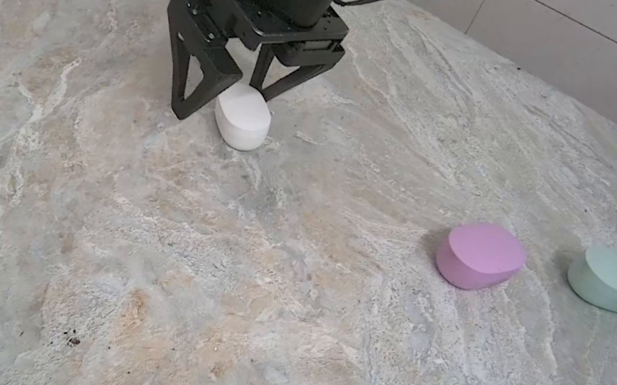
Input: Which of the two, the spot at pixel (124, 380) or the spot at pixel (117, 270), is further from the camera? Answer in a sentence.
Output: The spot at pixel (117, 270) is more distant.
Input: Estimate the distance between the camera and the spot at pixel (35, 65). Tell me briefly.
Output: 39.1 cm, roughly.
Input: At what distance from the camera does the spot at pixel (30, 209) appear? Tell me briefly.
Output: 29.6 cm or so.
Input: Find the distance between the spot at pixel (254, 384) and the camera. Answer in a sentence.
Output: The spot at pixel (254, 384) sits about 27.2 cm away.
Input: Depth estimate for the spot at pixel (130, 225), please. Tell me briefly.
Output: Roughly 31.4 cm.
